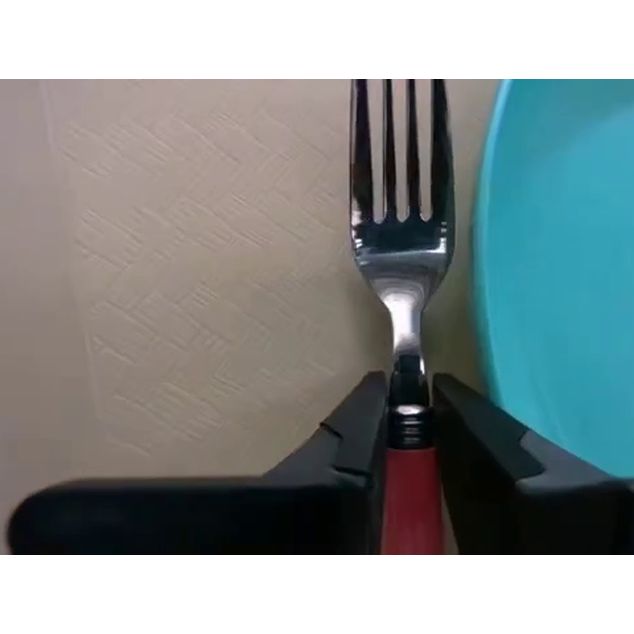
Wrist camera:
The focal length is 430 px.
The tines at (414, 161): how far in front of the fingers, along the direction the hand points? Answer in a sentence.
That'd be 1.2 cm.
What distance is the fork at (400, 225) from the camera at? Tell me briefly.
10.3 cm.
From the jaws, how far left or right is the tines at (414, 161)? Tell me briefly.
Maybe 0.2 cm to the left.
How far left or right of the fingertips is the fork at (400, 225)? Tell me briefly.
From here, 0.5 cm to the left.
